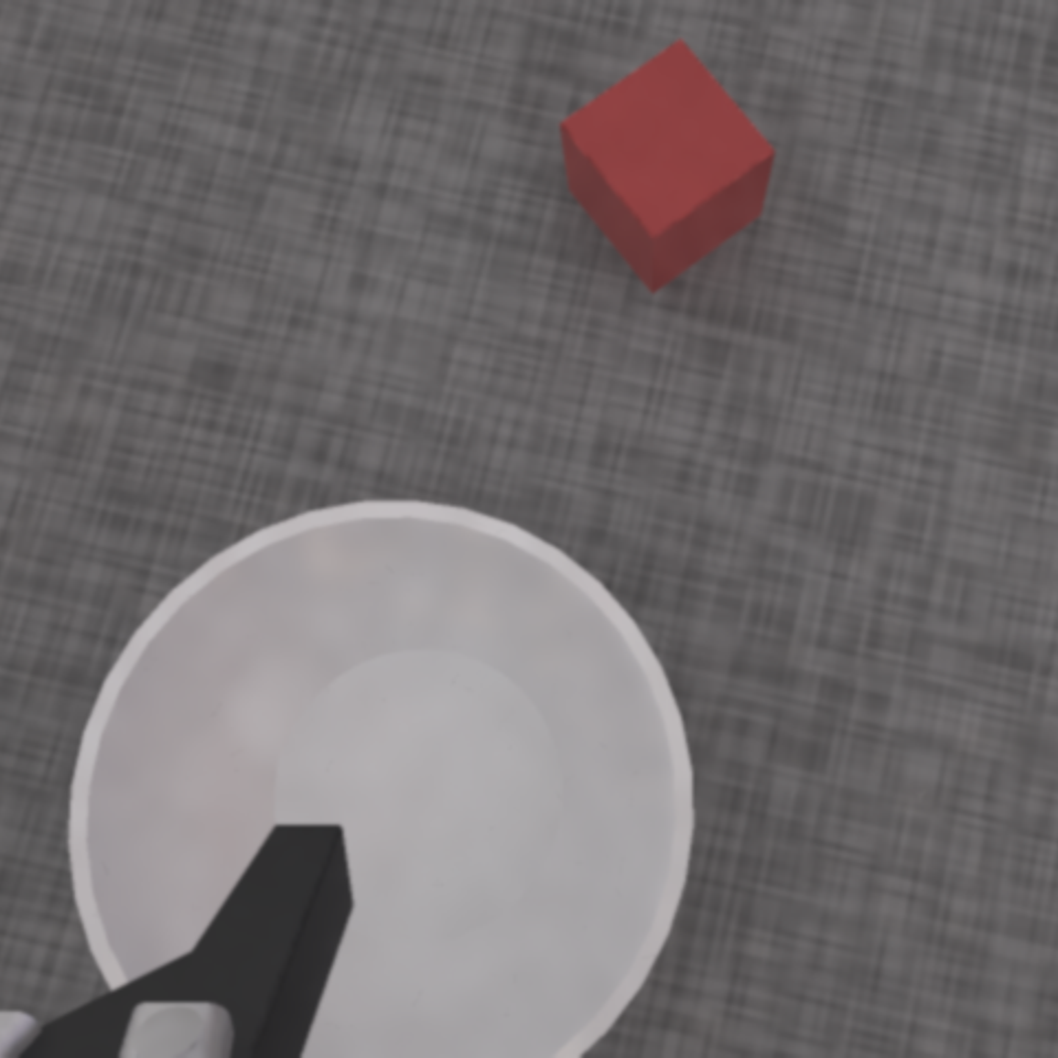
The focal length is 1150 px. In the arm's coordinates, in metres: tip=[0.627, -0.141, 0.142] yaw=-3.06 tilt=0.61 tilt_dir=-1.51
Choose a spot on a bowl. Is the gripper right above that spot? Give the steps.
Bowl: pixel (430, 763)
Where the gripper would land, going straight down: (703, 785)
Error right in the picture ≈ -0.056 m
Error up in the picture ≈ 0.004 m
Picture right, in the arm's axes = (cos(yaw), sin(yaw)) = (cos(-3.06), sin(-3.06)) = (-0.997, -0.082)
Picture up, in the arm's axes = (-sin(yaw), cos(yaw)) = (0.082, -0.997)
Move = error right · picture right + error up · picture up = -0.056 · (-0.997, -0.082) + 0.004 · (0.082, -0.997) = (0.056, 0.001) m
New position = tip + move = (0.627, -0.141) + (0.056, 0.001) = (0.683, -0.140) m
Distance to move = √(0.056² + 0.001²) = 0.056 m
Lined up (within 0.02 m)? 0.056 ≥ 0.02, so no
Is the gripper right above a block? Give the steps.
Block: pixel (666, 164)
Where the gripper would land, going straight down: (703, 785)
Error right in the picture ≈ -0.010 m
Error up in the picture ≈ 0.120 m
Picture right, in the arm's axes = (cos(yaw), sin(yaw)) = (cos(-3.06), sin(-3.06)) = (-0.997, -0.082)
Picture up, in the arm's axes = (-sin(yaw), cos(yaw)) = (0.082, -0.997)
Move = error right · picture right + error up · picture up = -0.010 · (-0.997, -0.082) + 0.120 · (0.082, -0.997) = (0.020, -0.119) m
New position = tip + move = (0.627, -0.141) + (0.020, -0.119) = (0.647, -0.260) m
Distance to move = √(0.020² + (-0.119)²) = 0.121 m
Lined up (within 0.02 m)? 0.121 ≥ 0.02, so no
